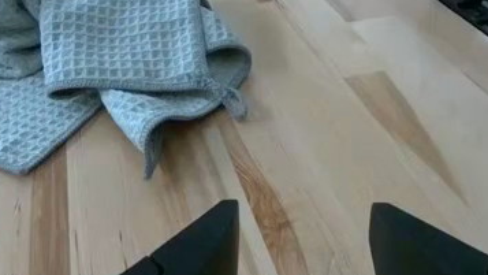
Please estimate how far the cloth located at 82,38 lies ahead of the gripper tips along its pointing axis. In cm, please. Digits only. 19.7
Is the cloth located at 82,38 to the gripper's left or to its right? left
